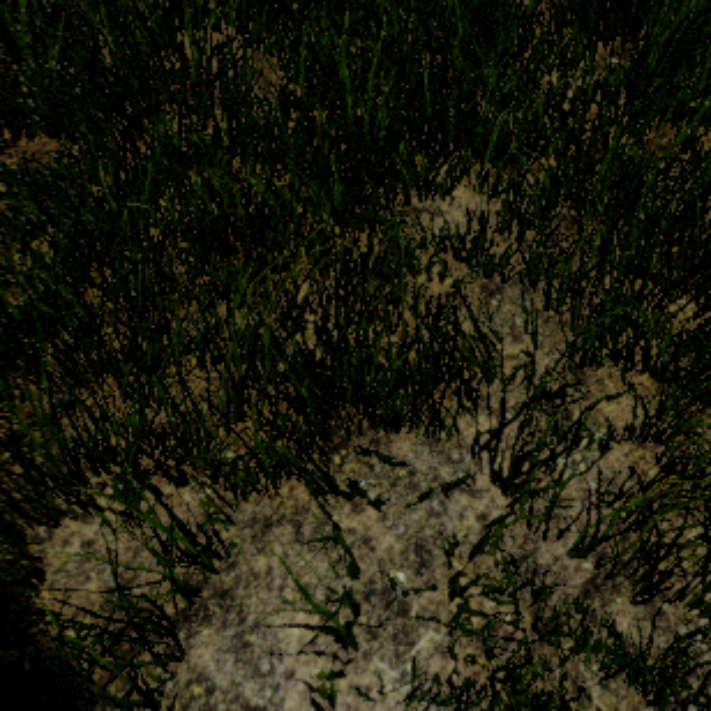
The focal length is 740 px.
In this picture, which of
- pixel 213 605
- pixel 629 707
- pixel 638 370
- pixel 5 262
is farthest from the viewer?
pixel 5 262

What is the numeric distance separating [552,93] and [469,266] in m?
0.92

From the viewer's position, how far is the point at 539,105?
3449 mm

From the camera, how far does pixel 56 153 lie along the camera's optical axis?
3.64 m

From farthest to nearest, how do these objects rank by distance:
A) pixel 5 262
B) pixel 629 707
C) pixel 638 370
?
pixel 5 262 > pixel 638 370 > pixel 629 707

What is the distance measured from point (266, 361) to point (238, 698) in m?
1.11

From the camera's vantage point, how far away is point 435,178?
352 centimetres

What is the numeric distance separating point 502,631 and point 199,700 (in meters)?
1.01

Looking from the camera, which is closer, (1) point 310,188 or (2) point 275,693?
(2) point 275,693

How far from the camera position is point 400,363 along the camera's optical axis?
2583 mm

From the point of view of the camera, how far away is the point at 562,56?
12.8 ft

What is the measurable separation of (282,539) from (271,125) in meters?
1.90

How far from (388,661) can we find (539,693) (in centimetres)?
50

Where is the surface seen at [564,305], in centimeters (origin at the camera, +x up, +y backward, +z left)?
(22, -319, -93)

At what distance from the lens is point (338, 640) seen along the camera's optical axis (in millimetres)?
2219

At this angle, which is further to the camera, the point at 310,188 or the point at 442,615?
the point at 310,188

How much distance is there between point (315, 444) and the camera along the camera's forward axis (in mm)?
2685

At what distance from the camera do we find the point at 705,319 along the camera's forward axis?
9.76 feet

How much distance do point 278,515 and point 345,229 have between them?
1.41 m

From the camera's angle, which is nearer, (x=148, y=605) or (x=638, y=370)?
(x=148, y=605)

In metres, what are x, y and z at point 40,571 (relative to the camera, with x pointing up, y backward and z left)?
(-0.73, -2.63, 1.06)

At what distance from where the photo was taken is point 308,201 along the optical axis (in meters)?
3.12

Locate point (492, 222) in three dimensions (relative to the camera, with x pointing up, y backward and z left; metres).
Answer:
(0.63, -3.47, -0.66)
